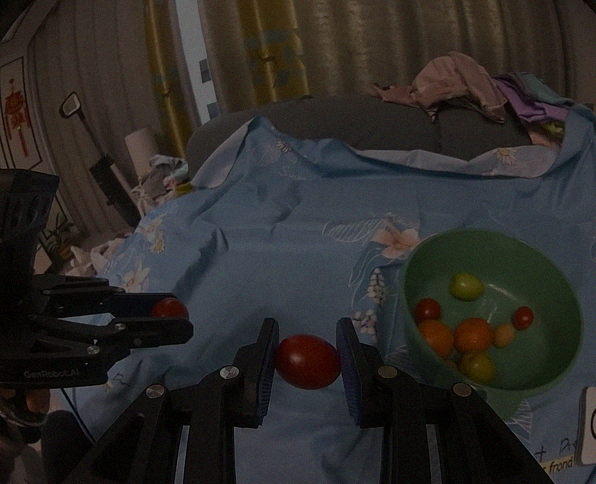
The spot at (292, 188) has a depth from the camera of 57 centimetres.
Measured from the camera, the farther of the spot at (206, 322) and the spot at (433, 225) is the spot at (433, 225).
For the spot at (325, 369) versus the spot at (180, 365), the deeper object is the spot at (180, 365).
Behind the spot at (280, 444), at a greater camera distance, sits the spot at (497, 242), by 7 centimetres.
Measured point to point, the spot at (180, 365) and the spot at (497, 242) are 41 centimetres apart.
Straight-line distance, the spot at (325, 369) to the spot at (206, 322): 26 centimetres.
